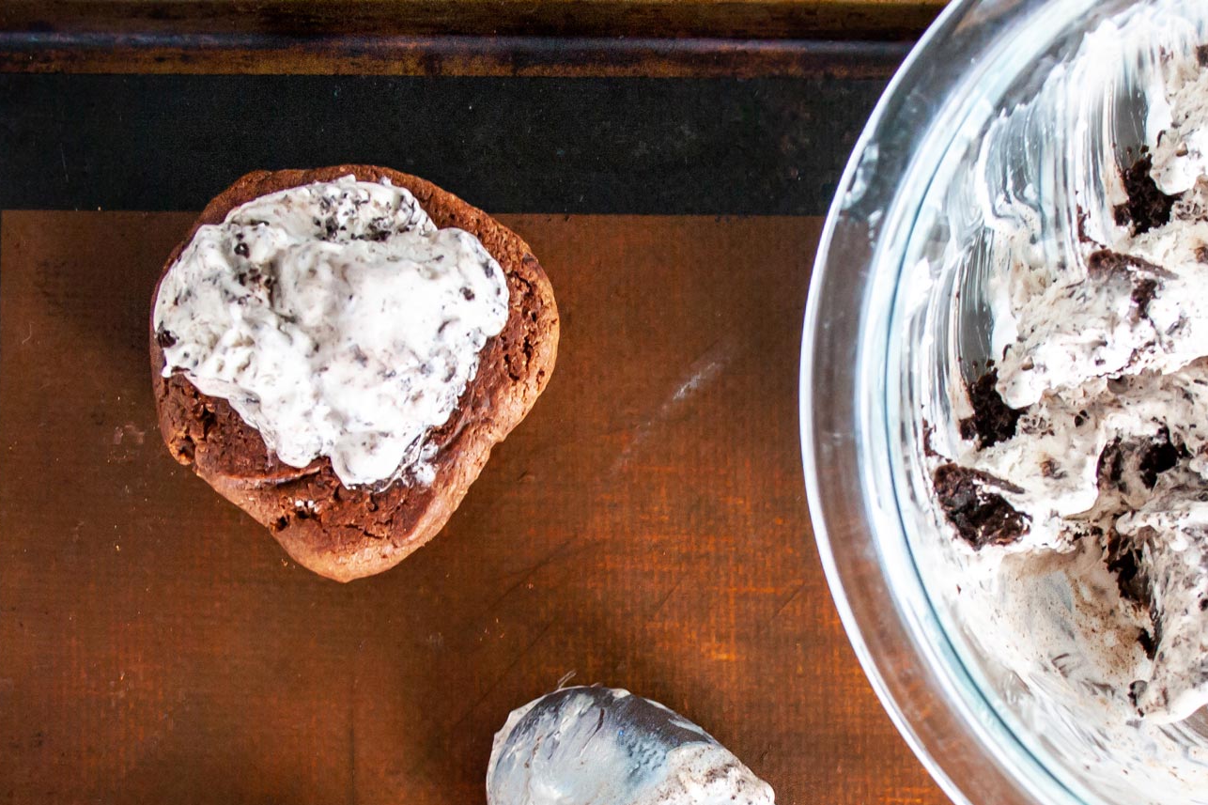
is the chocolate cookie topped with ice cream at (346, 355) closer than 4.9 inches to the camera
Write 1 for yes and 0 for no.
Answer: 0
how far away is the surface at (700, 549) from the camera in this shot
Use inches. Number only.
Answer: 13.1
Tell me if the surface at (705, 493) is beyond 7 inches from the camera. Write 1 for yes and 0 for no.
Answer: 1
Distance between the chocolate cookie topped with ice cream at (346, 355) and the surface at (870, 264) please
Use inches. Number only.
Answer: 3.8
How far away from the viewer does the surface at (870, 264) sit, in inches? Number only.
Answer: 11.7
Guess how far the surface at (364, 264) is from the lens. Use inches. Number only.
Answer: 11.7
